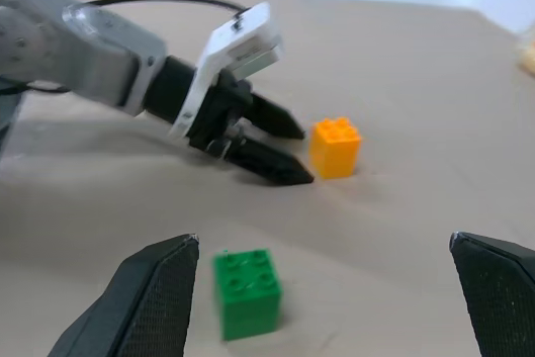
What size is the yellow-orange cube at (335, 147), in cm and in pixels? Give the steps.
Physical span ≈ 4.9 cm
Endpoints: (335, 120), (335, 177)
Apparent span = 177 - 120 = 57 px
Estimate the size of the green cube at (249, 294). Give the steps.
Physical span ≈ 4.6 cm
Endpoints: (243, 253), (255, 334)
Apparent span = sqrt((255 - 243)^2 + (334 - 253)^2) = 82 px
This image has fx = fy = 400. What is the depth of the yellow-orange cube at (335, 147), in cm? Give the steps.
Distance = focal length * physical span / apparent span = 400 * 4.9 / 57 = 34.4 cm
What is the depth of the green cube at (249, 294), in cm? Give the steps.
Distance = focal length * physical span / apparent span = 400 * 4.6 / 82 = 22.4 cm
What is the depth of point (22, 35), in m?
0.241
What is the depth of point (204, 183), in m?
0.313
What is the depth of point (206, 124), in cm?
30.0
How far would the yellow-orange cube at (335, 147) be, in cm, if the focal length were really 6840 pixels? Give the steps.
Distance = focal length * physical span / apparent span = 6840 * 4.9 / 57 = 588.0 cm
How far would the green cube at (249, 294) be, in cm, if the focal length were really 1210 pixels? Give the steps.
Distance = focal length * physical span / apparent span = 1210 * 4.6 / 82 = 67.9 cm
